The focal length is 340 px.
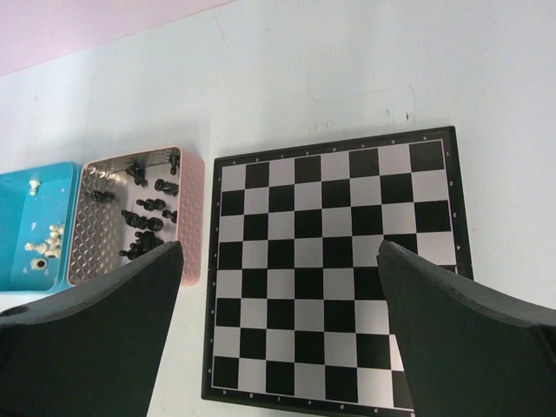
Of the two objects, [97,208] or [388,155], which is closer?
[388,155]

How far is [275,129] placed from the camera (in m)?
0.433

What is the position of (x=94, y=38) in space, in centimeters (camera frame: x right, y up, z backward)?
(-32.9, 30.2, -58.9)

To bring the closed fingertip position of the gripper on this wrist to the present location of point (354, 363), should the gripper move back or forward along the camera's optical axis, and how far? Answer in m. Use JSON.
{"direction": "forward", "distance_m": 0.176}

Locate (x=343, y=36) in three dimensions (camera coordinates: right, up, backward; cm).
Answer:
(7.8, 22.2, -42.8)

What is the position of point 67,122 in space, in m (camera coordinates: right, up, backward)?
(-0.374, 0.155, -0.587)

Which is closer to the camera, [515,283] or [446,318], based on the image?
[446,318]

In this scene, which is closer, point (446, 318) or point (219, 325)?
point (446, 318)

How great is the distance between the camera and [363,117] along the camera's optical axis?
0.394 metres

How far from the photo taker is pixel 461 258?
0.315 metres

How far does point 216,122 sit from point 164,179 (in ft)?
0.355

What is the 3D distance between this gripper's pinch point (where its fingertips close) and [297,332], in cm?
23.0

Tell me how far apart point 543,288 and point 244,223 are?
0.300 meters

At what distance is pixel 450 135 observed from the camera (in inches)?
13.48

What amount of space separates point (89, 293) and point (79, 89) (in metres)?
0.637

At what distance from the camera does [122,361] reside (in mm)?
95

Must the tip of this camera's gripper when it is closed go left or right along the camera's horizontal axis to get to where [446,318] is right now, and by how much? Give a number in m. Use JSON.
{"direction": "right", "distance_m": 0.045}

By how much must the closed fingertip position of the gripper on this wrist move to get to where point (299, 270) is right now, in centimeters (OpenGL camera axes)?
(2.0, -4.8, -21.6)

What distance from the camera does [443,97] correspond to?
36.7 cm

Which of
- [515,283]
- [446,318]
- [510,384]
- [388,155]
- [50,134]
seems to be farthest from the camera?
[50,134]

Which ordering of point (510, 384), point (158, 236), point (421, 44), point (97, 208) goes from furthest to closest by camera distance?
point (97, 208) → point (158, 236) → point (421, 44) → point (510, 384)

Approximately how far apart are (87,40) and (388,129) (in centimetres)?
55.0

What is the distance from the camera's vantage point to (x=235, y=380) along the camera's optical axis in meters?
0.362

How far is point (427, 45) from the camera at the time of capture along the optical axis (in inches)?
15.22

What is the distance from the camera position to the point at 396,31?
0.404 metres

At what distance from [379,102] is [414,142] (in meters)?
0.071

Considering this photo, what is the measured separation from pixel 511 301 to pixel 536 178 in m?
0.304
